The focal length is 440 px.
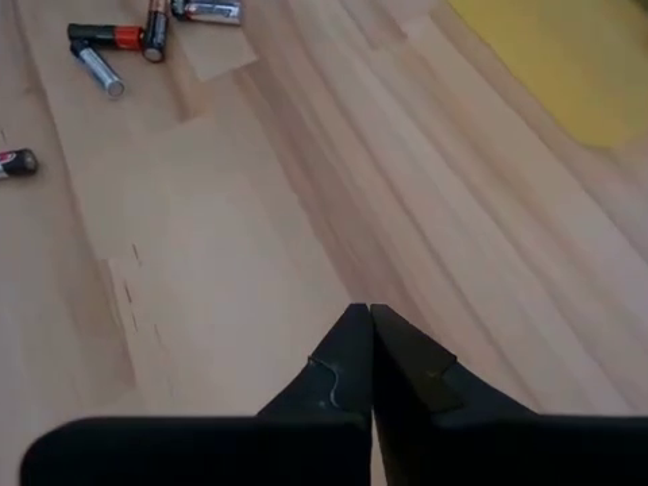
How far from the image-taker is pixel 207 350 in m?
0.212

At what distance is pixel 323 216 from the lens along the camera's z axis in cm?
23.9

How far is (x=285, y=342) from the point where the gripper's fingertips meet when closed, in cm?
11.1

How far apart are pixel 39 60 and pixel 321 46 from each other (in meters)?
0.191

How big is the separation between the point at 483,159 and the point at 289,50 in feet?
0.476

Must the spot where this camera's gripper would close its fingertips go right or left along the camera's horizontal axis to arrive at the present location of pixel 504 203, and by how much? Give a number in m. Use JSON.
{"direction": "right", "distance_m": 0.087}

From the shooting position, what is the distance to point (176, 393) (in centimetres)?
20.4

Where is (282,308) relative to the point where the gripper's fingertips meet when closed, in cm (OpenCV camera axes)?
(-3.2, 1.3, 11.0)

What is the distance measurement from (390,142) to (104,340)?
0.187m

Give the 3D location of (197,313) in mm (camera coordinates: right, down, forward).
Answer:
(-63, 36, 219)

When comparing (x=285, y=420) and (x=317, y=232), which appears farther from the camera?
(x=317, y=232)

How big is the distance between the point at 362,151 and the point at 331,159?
19 millimetres

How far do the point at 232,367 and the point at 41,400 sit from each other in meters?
0.092

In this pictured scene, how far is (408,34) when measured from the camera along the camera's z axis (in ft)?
0.959

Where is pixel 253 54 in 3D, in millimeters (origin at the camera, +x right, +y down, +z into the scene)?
(-47, -125, 290)

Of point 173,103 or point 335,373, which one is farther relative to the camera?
point 173,103

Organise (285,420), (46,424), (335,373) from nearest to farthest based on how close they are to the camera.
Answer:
(285,420) → (335,373) → (46,424)

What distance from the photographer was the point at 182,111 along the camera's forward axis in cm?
27.2

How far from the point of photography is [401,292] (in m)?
0.220

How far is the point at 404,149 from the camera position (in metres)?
0.255

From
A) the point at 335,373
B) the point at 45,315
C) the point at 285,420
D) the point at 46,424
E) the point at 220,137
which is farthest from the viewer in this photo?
the point at 220,137

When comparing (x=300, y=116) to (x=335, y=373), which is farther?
(x=300, y=116)

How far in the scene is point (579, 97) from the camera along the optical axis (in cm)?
23.5

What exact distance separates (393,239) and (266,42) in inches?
6.49

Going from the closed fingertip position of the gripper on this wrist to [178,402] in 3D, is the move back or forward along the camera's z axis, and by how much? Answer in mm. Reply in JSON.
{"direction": "forward", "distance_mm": 93}

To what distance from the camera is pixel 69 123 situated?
0.272m

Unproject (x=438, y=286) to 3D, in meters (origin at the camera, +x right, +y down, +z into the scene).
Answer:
(0.057, 0.022, 0.220)
